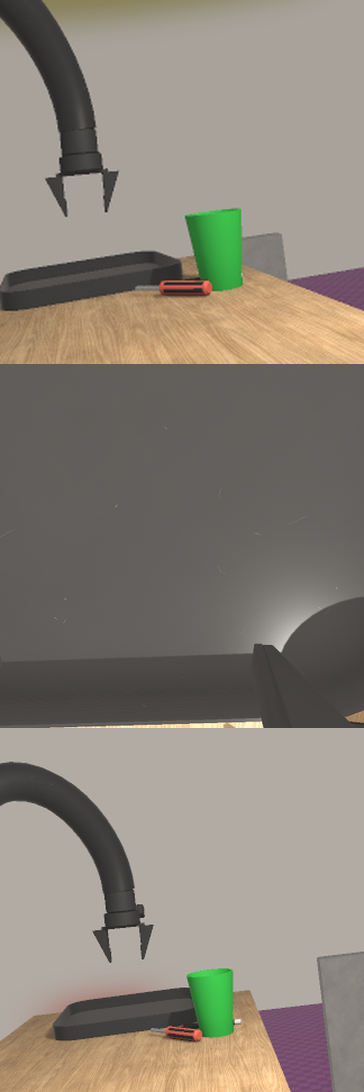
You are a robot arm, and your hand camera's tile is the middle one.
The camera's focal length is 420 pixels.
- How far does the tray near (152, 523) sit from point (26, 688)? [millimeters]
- Approximately 139 millimeters
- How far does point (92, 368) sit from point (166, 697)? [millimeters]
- Approximately 186 millimeters
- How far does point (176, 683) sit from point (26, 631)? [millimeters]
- Approximately 95 millimeters
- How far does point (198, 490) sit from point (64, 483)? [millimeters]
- Approximately 65 millimeters
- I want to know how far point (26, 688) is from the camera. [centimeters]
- Approximately 26.1 centimeters
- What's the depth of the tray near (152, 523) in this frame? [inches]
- Approximately 8.3 inches
